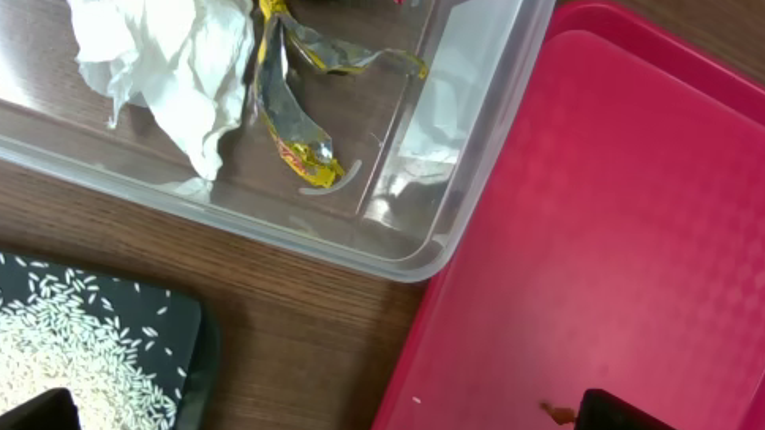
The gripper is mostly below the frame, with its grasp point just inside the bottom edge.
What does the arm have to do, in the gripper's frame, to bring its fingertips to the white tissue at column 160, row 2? Left: 75 mm; up: 65 mm; forward: 177 mm.
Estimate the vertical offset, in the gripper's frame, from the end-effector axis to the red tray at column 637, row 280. Down: 104 mm.
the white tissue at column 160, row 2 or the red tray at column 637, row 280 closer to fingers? The white tissue.
